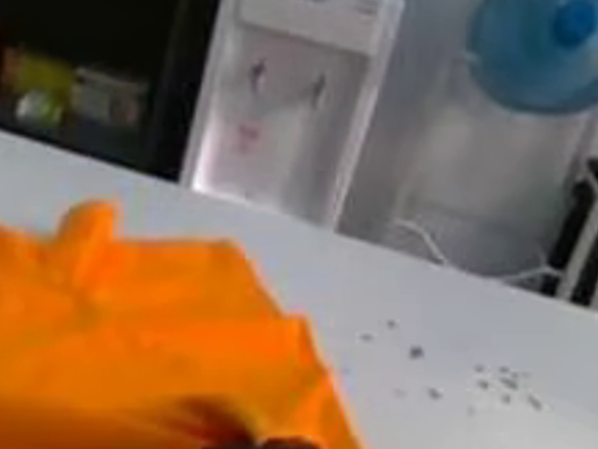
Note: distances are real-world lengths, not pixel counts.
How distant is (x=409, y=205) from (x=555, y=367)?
1.479 metres

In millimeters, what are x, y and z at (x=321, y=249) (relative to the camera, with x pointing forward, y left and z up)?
(635, -14, -17)

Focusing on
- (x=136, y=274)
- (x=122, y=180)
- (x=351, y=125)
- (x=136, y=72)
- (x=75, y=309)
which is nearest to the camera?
(x=75, y=309)

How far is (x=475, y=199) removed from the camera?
2023 mm

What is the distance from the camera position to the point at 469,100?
1956mm

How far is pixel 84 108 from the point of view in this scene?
6.178ft

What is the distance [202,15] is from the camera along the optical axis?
1828mm

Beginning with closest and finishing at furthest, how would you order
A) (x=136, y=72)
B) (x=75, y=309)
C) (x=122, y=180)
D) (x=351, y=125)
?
(x=75, y=309) < (x=122, y=180) < (x=351, y=125) < (x=136, y=72)

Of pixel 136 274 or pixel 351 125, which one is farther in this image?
pixel 351 125

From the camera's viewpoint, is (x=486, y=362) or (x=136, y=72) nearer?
(x=486, y=362)

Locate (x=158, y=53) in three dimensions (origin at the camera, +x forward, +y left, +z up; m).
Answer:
(1.930, 0.306, 0.367)

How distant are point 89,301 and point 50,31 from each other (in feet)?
5.284

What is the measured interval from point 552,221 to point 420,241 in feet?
1.053

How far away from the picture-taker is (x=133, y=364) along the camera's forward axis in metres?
0.427

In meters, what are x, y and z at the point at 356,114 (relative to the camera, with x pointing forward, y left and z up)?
(1.592, -0.096, 0.191)

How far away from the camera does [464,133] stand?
1.980 metres

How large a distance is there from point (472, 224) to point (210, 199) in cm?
144.9

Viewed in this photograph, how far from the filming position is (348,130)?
160.6cm

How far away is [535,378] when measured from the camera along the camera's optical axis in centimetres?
54.2

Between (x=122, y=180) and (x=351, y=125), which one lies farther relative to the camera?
(x=351, y=125)

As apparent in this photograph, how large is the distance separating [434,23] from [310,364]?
1.537 m

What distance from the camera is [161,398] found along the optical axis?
40.2 centimetres

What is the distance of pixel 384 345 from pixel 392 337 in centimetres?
1.3
